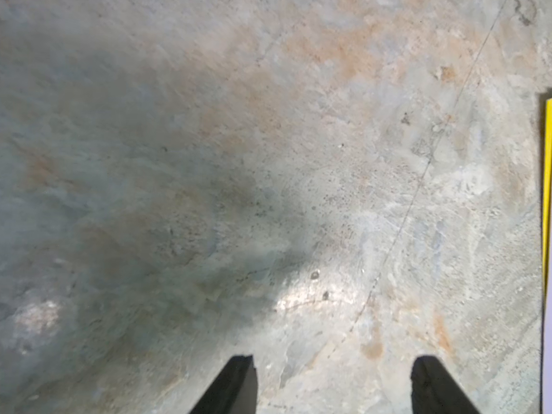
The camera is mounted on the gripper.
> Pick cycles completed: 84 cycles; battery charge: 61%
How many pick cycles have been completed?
84 pick cycles have been completed.
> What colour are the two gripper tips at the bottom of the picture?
The gripper tips are black.
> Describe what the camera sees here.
The view is mostly a mottled, worn-looking surface with shiny patches where light reflects off it and a thin crack-like line on the right side. Two dark gripper tips poke in at the bottom, and part of something with a yellow edge and a pale face shows at the right border.
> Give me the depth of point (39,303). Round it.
11 centimetres
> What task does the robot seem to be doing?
It isn't clear what the task is, since the gripper is open over a bare stretch of surface and isn't holding anything in view.
